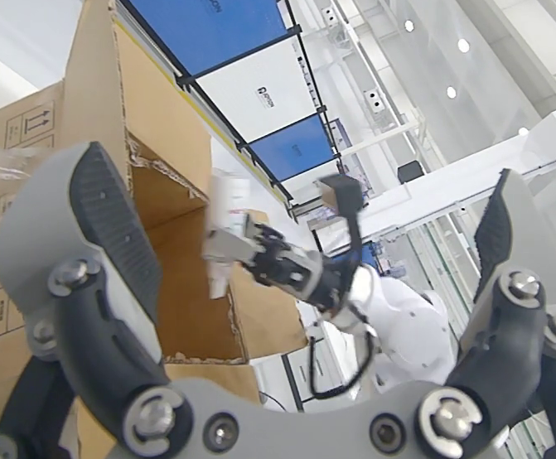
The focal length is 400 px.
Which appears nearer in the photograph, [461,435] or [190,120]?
[461,435]

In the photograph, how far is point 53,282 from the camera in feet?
0.268

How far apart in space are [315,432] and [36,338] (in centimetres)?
6.0

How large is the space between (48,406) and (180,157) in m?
0.477

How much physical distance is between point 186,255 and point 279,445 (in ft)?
1.773

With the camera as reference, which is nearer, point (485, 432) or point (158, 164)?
point (485, 432)

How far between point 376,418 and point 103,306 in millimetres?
53

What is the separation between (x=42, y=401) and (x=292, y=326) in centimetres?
55.4

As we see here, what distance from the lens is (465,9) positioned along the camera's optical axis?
4.992 meters

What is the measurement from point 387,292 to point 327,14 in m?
6.953

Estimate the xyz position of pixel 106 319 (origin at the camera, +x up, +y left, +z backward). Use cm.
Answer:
(-1.7, 3.2, -8.0)

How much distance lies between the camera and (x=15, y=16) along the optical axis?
1.539m

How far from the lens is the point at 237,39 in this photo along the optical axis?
9.857 ft

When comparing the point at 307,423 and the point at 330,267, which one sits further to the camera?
the point at 330,267

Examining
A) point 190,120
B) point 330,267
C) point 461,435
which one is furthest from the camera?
point 190,120

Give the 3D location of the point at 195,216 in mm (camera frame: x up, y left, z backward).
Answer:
(20, 120, -599)

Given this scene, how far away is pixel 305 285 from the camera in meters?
0.423

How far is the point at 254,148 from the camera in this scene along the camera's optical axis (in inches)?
183.10

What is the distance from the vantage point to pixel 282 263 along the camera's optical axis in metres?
0.420

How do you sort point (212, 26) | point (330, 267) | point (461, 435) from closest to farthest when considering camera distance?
1. point (461, 435)
2. point (330, 267)
3. point (212, 26)

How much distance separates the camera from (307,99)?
405.0 centimetres

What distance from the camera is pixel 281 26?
2990 millimetres

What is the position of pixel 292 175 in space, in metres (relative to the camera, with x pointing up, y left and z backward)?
(0.763, -0.217, -5.574)
